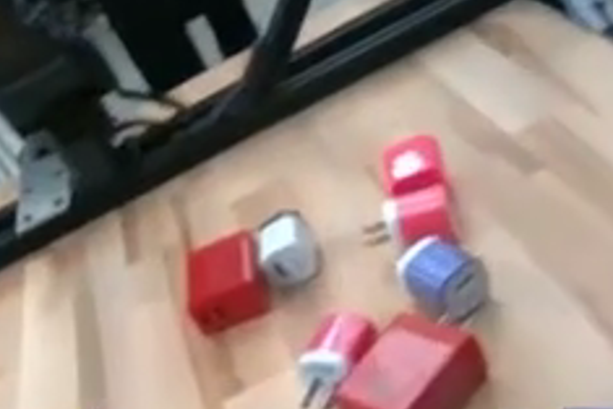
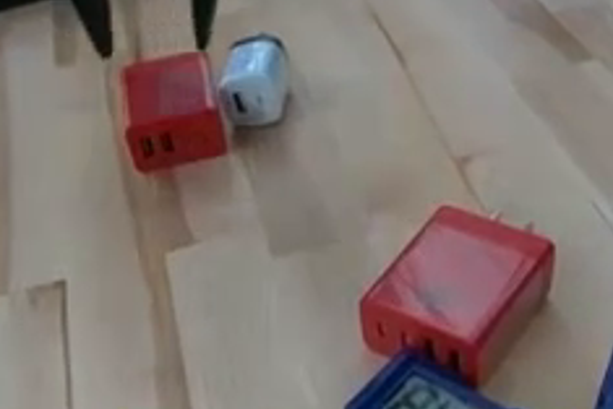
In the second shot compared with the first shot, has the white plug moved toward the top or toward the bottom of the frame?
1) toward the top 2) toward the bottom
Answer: 1
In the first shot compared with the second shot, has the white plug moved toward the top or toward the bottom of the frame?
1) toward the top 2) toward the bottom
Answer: 2
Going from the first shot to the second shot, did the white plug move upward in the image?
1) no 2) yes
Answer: 2
